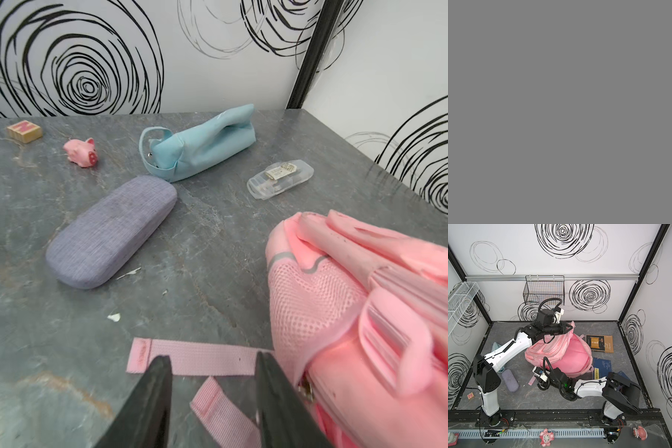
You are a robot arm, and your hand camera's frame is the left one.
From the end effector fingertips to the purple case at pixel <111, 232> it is 18.2 centimetres.
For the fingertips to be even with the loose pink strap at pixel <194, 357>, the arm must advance 8.3 centimetres.
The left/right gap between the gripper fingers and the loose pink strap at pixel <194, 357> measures 1.3 centimetres to the left.
